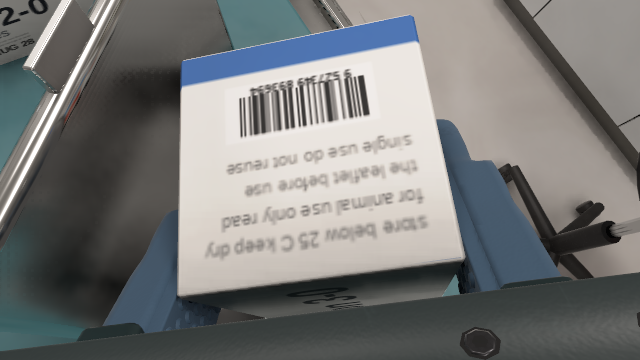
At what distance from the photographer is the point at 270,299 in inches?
4.32

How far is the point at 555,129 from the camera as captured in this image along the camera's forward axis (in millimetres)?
1379

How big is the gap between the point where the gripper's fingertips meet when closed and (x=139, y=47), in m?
0.089

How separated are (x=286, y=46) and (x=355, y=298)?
69 mm

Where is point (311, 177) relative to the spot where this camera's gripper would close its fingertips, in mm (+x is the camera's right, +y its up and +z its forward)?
(-5, -4, -54)

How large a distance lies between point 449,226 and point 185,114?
0.066 meters

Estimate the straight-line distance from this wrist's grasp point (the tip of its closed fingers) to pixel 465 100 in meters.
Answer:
1.288

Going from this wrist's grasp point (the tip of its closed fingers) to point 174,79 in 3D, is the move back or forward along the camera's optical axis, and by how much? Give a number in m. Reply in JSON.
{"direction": "forward", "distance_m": 0.054}

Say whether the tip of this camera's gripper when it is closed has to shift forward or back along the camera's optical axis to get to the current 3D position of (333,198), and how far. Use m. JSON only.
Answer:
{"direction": "back", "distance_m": 0.057}

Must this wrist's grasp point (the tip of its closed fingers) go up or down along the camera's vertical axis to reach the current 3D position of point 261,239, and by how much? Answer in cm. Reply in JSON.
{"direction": "down", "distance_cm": 1.7}

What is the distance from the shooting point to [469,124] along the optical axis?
1323mm

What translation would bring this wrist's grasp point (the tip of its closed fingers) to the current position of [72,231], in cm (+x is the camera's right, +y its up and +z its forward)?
(-9.0, -2.3, 0.7)

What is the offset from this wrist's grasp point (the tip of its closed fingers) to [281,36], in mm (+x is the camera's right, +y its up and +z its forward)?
(-33, 105, 197)

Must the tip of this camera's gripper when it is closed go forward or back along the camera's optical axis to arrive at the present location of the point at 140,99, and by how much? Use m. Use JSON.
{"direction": "forward", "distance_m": 0.031}

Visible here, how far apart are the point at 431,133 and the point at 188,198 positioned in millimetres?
55

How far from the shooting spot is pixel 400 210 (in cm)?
9.3

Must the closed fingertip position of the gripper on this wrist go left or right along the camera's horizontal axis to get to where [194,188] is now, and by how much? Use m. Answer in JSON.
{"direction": "left", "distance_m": 0.032}

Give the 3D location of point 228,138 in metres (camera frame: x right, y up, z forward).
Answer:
(-0.021, 0.010, 0.106)

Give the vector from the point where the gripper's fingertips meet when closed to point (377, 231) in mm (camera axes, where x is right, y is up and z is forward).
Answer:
(8, -15, -61)

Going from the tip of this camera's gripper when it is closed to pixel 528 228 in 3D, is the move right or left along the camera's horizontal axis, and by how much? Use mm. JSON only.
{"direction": "right", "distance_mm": 38}
